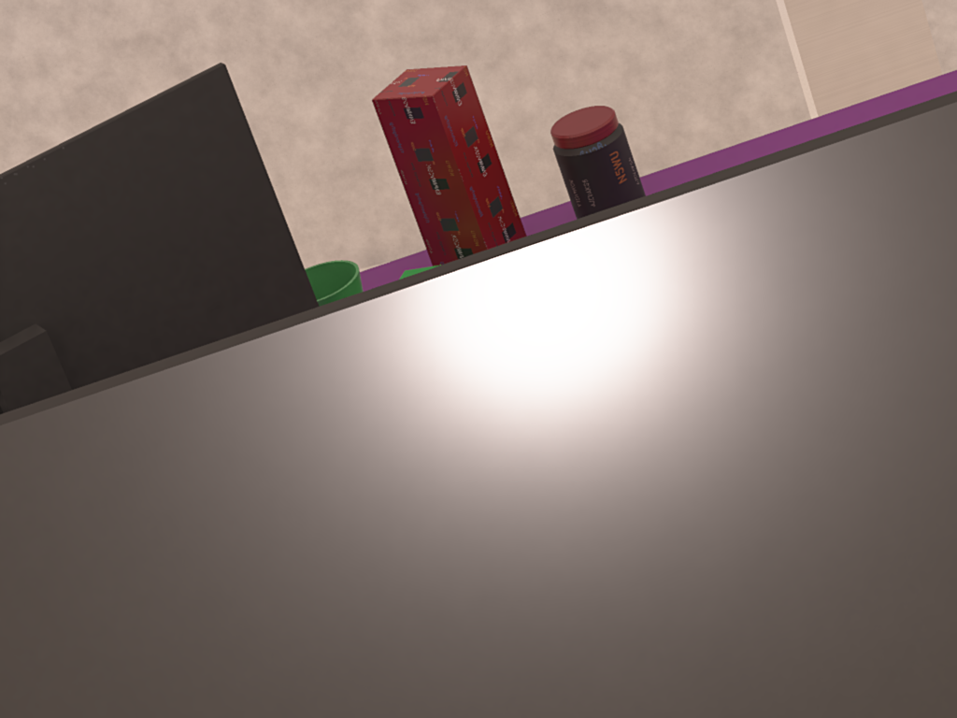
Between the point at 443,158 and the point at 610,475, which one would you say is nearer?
the point at 610,475

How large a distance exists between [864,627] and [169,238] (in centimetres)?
66.5

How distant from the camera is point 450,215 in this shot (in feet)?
9.692

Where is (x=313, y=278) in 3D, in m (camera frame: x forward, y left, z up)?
(2.951, 0.162, 0.079)

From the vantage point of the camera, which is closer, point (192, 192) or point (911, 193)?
point (911, 193)

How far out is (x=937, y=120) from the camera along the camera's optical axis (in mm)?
2206

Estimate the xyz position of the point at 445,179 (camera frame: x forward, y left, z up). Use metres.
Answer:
(2.932, 0.032, 0.175)

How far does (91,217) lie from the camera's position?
2494 mm

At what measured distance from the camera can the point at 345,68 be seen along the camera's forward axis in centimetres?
525.7

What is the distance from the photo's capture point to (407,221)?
211.98 inches

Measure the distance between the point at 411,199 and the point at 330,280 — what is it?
114 millimetres

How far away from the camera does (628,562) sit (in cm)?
233.8

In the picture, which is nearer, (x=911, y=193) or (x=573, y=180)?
(x=911, y=193)

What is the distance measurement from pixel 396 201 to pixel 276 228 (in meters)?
2.795

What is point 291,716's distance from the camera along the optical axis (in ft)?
7.774

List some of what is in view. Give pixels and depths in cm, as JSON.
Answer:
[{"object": "jar", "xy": [595, 160], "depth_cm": 293.6}]

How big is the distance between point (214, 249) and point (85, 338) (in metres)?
0.135

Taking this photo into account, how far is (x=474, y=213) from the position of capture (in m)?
2.936
